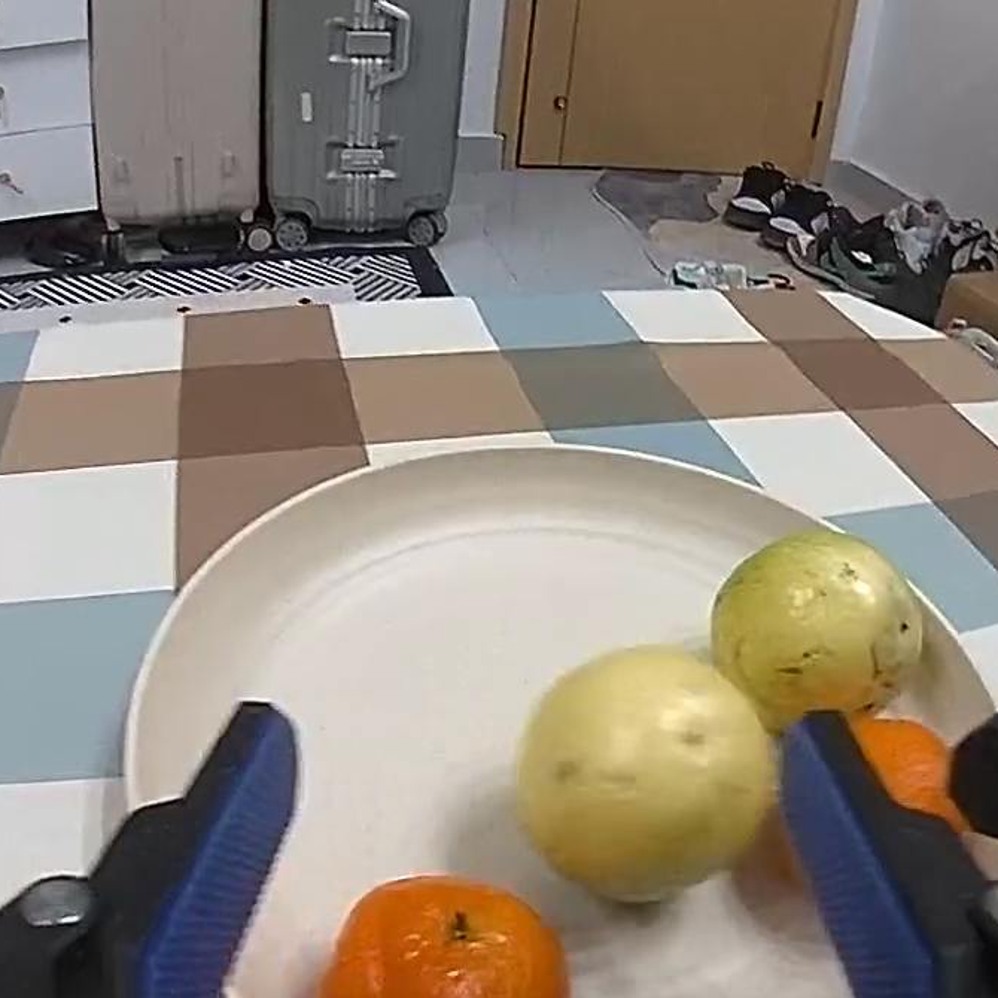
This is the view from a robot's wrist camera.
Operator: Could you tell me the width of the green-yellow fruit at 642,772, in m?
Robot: Around 0.054 meters.
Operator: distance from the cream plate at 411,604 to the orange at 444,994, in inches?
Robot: Around 5.2 inches.
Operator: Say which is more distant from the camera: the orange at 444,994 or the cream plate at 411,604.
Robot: The cream plate.
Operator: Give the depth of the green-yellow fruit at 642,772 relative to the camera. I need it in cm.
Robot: Around 17.3 centimeters.
